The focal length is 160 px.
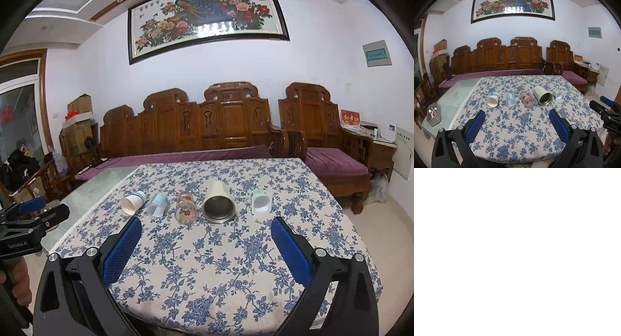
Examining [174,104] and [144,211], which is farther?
[174,104]

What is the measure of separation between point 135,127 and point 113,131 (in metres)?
0.378

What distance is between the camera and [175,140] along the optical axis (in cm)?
161.2

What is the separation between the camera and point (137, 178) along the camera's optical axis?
2.675 ft

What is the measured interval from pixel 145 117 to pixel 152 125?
0.470 feet

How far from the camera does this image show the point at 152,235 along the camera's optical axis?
1.362 ft

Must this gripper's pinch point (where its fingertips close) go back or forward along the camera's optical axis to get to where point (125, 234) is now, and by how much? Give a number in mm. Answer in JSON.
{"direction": "back", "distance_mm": 43}

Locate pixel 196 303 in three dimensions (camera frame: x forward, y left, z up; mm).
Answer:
(229, 18, -245)

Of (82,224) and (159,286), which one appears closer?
(159,286)

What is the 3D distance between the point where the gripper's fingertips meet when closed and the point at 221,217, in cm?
32.6

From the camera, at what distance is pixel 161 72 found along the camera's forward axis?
4.741 ft

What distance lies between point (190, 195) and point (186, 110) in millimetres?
1248

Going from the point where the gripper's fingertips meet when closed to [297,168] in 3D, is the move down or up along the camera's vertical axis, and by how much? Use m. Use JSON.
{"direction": "up", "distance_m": 0.063}

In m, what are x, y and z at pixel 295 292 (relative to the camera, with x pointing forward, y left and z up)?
(0.208, -0.174, -0.230)

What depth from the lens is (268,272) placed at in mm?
271

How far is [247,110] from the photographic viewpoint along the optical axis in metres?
1.392

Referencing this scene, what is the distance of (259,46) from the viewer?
1.143 m

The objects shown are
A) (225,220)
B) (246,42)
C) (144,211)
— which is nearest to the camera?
(225,220)

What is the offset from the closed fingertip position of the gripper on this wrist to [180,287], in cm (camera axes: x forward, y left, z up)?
(13.5, 5.4, -19.6)

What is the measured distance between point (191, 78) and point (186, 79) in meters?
0.051

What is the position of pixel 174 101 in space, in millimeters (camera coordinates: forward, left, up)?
(1522, 329, 757)

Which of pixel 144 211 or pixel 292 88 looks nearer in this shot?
pixel 144 211

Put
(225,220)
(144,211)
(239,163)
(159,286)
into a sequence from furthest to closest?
(239,163) → (144,211) → (225,220) → (159,286)

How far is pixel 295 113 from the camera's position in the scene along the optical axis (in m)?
1.282

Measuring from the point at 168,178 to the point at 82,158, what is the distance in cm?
159.2

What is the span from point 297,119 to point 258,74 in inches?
22.63

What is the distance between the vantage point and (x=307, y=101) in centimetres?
121.7
